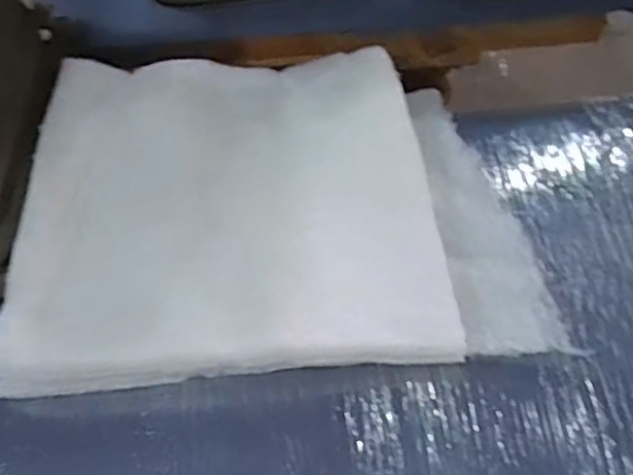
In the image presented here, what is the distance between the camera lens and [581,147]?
103.2 cm

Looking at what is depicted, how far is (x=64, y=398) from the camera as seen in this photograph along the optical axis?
85.9 centimetres

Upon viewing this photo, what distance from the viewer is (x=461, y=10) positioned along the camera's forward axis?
3.549ft

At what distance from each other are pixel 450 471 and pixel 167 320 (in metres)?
0.39

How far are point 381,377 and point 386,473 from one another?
0.12m

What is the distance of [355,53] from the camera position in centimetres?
108.5

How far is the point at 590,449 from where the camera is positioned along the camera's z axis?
77.4cm

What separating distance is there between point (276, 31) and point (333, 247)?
483 millimetres

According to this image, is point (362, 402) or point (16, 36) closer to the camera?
point (362, 402)

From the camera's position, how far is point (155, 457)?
81.3 cm

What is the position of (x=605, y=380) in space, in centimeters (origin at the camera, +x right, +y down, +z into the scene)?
(34.5, 17.0, 81.5)

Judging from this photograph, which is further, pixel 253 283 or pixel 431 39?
pixel 431 39

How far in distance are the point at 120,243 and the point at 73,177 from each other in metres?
0.12

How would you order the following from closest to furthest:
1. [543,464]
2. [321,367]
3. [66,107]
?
[543,464]
[321,367]
[66,107]

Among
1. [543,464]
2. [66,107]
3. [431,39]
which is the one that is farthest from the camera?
[431,39]

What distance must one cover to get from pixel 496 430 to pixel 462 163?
40.1 cm

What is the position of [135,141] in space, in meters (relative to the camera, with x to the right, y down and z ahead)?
(-0.252, -0.134, 0.950)

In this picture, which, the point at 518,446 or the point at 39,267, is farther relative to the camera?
the point at 39,267

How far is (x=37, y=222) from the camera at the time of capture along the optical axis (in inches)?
34.84

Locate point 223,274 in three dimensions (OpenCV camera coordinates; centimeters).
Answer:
(-11.8, 4.7, 87.3)

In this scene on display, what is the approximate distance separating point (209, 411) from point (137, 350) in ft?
0.40

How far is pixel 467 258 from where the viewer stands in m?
0.91

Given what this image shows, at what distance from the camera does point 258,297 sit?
86.2 centimetres
